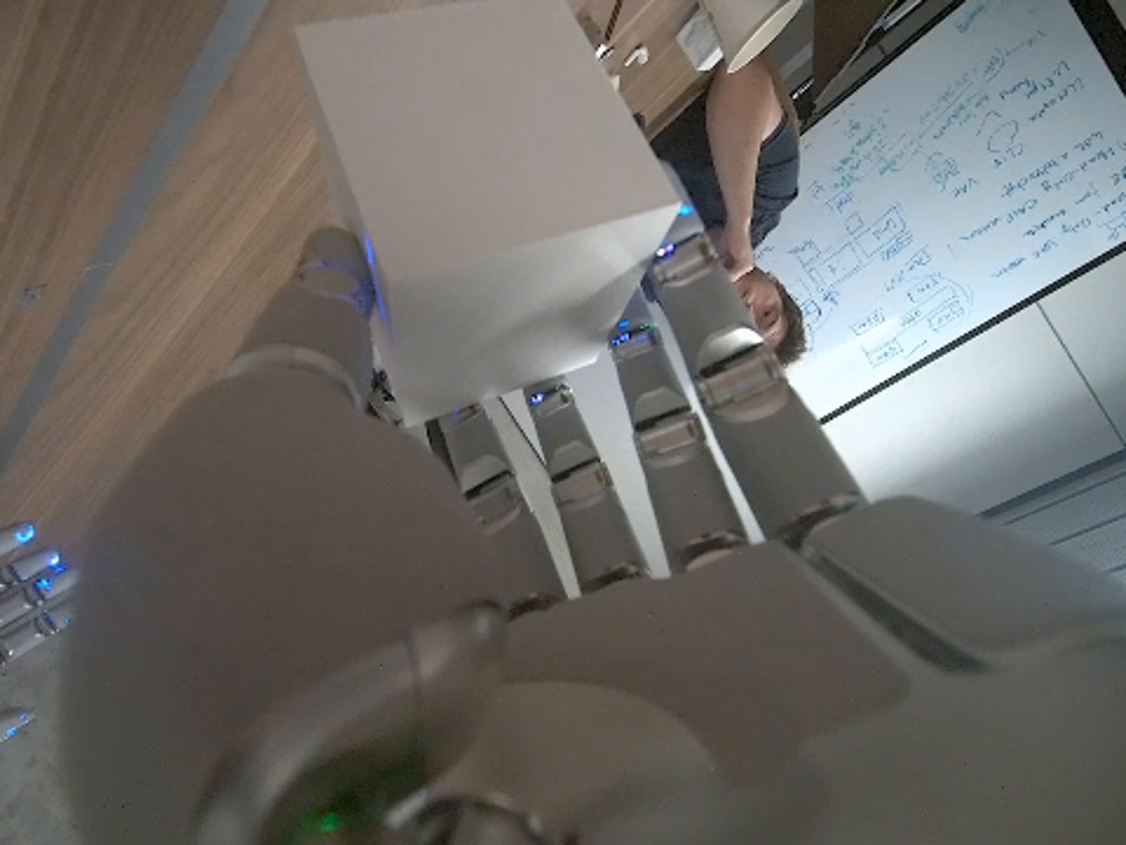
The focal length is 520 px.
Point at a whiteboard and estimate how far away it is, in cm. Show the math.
Position in the image: (991, 177)
Opposite edges: (872, 77), (1007, 314)
Apparent size = √((1007 - 872)² + (314 - 77)²) = 273 px
True size ≈ 76.7 cm
Distance = focal length × true size / apparent size = 520 × 76.7 / 273 = 146.1 cm
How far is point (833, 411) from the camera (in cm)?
179.4
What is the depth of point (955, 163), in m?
1.514
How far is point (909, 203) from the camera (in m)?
1.575
